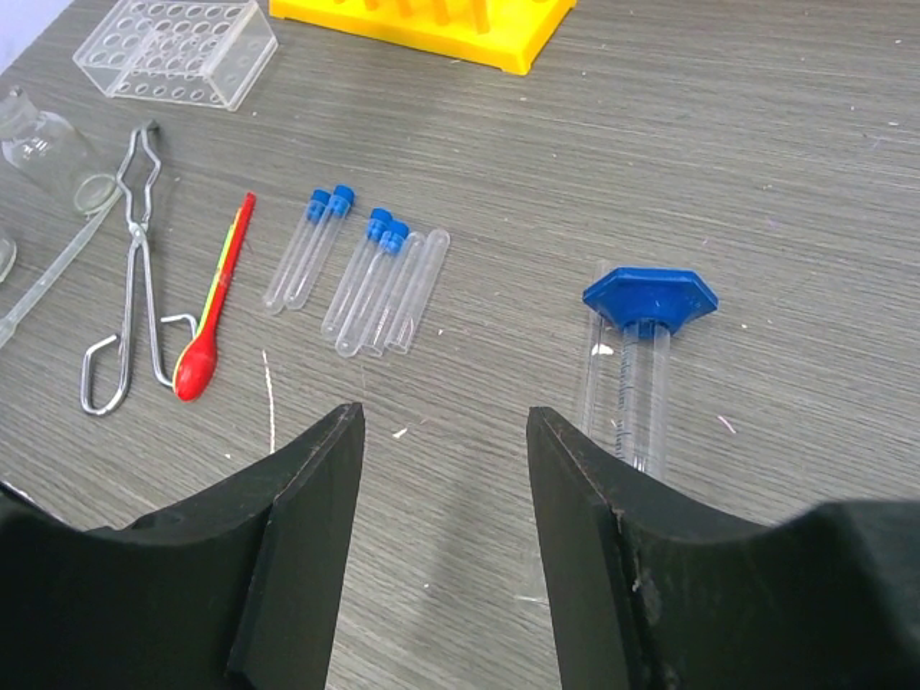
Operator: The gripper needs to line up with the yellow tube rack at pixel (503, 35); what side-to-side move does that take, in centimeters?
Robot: Right: 4 cm
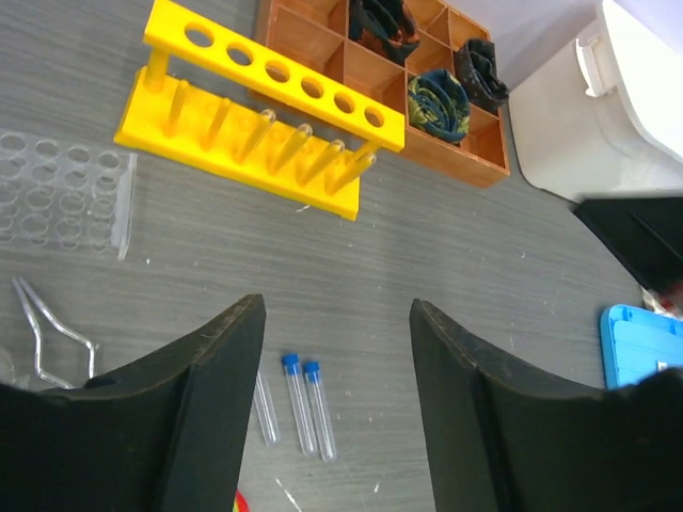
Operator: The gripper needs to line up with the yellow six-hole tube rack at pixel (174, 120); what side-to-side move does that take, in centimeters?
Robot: Left: 13 cm
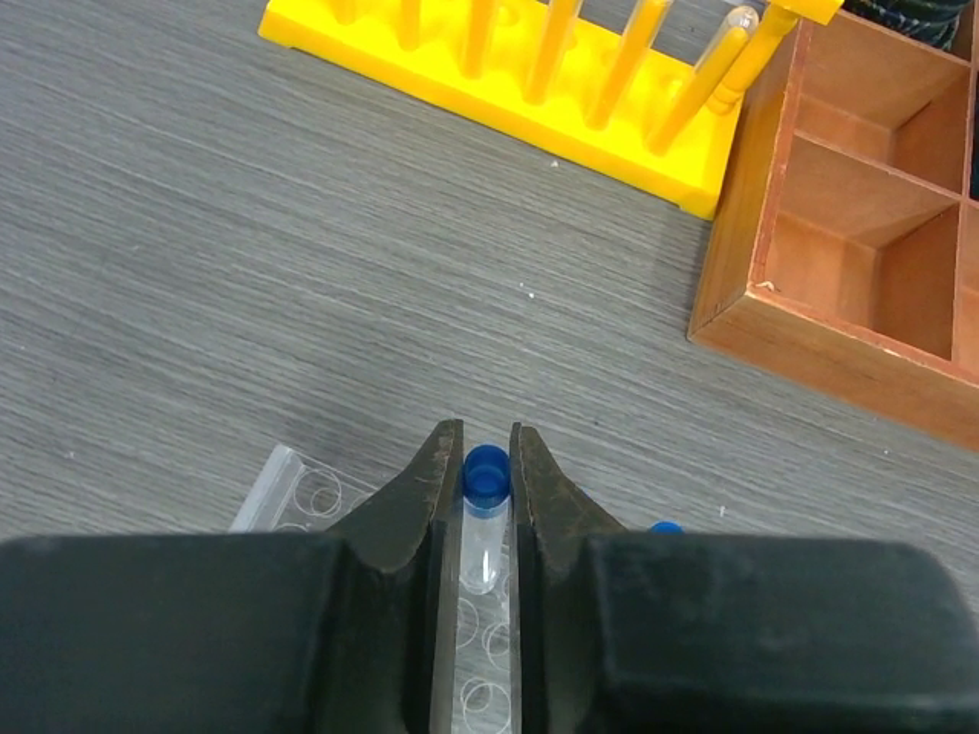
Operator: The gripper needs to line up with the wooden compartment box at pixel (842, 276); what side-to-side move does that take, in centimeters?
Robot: Right: 17 cm
